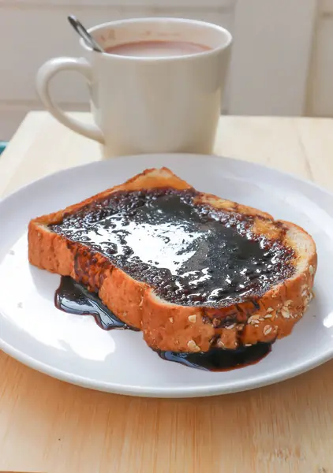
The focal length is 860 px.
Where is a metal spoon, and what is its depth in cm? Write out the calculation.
Location: (84, 34)
Edge pixels: (69, 16), (100, 52)
Apparent span = √((100 − 69)² + (52 − 16)²) = 48 px
Actual span ≈ 2.9 cm
Distance from the camera = focal length × actual span / apparent span = 860 × 2.9 / 48 = 52.0 cm
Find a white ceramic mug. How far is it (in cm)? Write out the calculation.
Location: (147, 87)
Edge pixels: (40, 97), (225, 80)
Apparent span = √((225 − 40)² + (97 − 80)²) = 186 px
Actual span ≈ 11.1 cm
Distance from the camera = focal length × actual span / apparent span = 860 × 11.1 / 186 = 51.3 cm
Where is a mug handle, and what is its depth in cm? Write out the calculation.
Location: (50, 104)
Edge pixels: (51, 59), (102, 143)
Apparent span = √((102 − 51)² + (143 − 59)²) = 98 px
Actual span ≈ 5.9 cm
Distance from the camera = focal length × actual span / apparent span = 860 × 5.9 / 98 = 51.8 cm
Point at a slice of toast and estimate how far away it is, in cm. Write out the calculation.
Location: (163, 284)
Edge pixels: (28, 227), (310, 296)
Apparent span = √((310 − 28)² + (296 − 227)²) = 290 px
Actual span ≈ 13.7 cm
Distance from the camera = focal length × actual span / apparent span = 860 × 13.7 / 290 = 40.6 cm
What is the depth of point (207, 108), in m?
0.520
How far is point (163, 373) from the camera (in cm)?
36.7
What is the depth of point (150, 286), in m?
0.389
